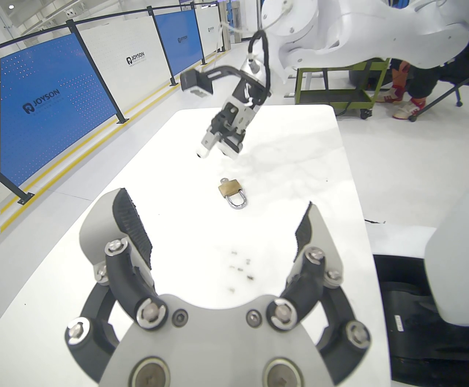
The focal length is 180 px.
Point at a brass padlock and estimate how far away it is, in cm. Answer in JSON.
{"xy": [228, 188], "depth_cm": 37.4}
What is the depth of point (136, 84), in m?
2.37
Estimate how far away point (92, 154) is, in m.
1.80
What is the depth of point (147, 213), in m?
0.38
